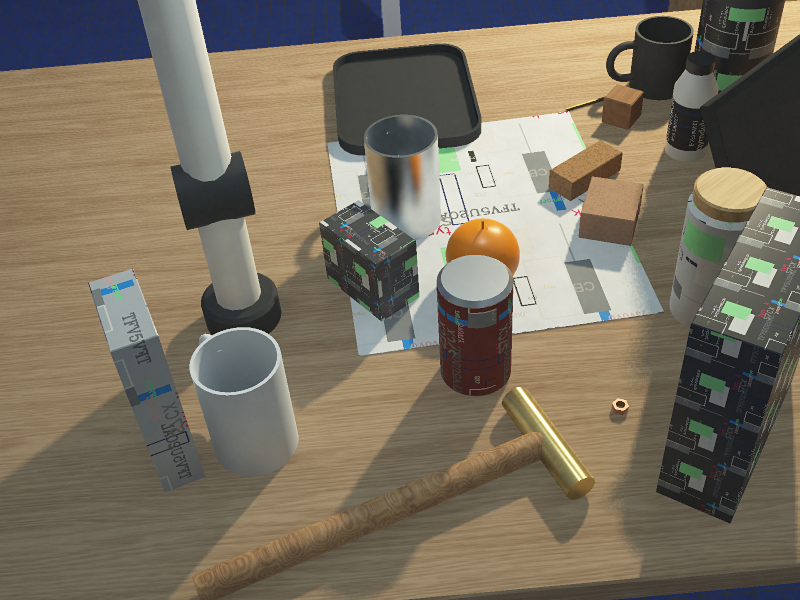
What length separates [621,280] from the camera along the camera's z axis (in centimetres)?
100.1

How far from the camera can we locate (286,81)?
4.320 ft

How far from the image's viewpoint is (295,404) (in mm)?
911

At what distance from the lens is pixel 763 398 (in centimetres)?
68.7

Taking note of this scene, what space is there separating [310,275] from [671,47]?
1.717ft

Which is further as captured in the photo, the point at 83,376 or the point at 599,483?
the point at 83,376

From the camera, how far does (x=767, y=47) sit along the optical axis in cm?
111.3

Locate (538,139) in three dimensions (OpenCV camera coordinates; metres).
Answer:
(0.167, -0.193, 1.185)

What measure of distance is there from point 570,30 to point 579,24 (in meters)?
0.02

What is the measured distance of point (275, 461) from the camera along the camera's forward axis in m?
0.85

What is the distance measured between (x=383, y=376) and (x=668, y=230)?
1.179 feet

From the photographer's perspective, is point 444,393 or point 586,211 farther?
point 586,211

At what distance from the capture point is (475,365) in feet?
2.85

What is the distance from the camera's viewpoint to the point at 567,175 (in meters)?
1.09

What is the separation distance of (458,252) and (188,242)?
0.32 m

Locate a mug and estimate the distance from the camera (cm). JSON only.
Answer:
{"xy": [655, 57], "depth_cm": 119.3}

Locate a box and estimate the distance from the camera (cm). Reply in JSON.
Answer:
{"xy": [737, 363], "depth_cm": 67.9}

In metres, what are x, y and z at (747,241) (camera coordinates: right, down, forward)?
(0.260, -0.044, 0.735)

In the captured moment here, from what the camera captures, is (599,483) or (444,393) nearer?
(599,483)
